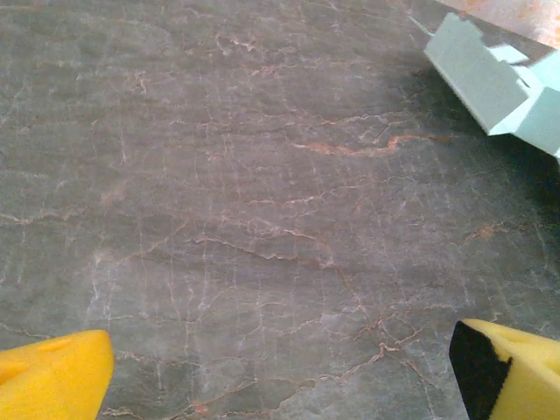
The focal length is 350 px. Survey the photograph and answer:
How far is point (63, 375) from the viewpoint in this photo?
0.07 m

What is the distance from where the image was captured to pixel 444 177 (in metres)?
0.32

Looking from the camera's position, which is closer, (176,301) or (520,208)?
(176,301)

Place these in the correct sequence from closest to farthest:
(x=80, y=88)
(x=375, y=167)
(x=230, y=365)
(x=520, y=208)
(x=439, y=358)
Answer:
1. (x=230, y=365)
2. (x=439, y=358)
3. (x=80, y=88)
4. (x=375, y=167)
5. (x=520, y=208)

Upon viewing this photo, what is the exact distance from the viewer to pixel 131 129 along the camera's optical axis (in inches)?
10.08

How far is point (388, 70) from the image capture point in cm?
36.7

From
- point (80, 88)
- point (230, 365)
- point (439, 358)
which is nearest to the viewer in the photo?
point (230, 365)

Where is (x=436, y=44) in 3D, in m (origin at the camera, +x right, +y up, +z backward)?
(0.150, 0.155, -0.318)

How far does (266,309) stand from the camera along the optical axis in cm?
22.4

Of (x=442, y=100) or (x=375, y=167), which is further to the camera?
(x=442, y=100)

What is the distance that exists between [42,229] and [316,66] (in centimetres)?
27.2

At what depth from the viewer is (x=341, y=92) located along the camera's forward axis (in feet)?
1.09

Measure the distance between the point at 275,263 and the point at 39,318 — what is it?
142 millimetres

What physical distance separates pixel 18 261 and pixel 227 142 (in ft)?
0.52

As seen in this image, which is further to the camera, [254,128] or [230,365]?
[254,128]

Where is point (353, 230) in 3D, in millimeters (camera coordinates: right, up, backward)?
(60, -15, -267)

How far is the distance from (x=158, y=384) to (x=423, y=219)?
9.15 inches

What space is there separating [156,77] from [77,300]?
0.18m

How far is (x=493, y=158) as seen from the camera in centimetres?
34.9

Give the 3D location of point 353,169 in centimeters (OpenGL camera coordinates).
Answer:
(6.6, 3.5, -29.4)

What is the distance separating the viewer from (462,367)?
8.8 centimetres

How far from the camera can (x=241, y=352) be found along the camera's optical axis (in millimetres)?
209

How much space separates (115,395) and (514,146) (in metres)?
0.42
